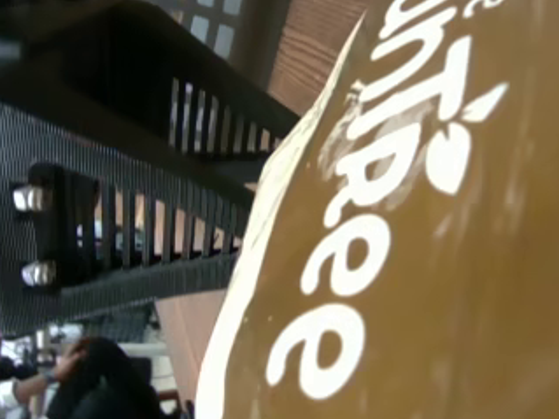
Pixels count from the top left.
[request] How far is pixel (60, 25) from pixel (27, 113)? Report lengths in centimeters. Answer in a sentence.
[reply] The segment joining pixel (60, 25) and pixel (27, 113) has a length of 4.4 cm.
[request] What distance separates pixel (27, 113) from the camera? Report lengths in centimeters. Answer in a sentence.
[reply] The image puts pixel (27, 113) at a depth of 12.6 cm.
[request] Given 40 cm, is pixel (170, 35) nearer the camera than that?
[reply] yes
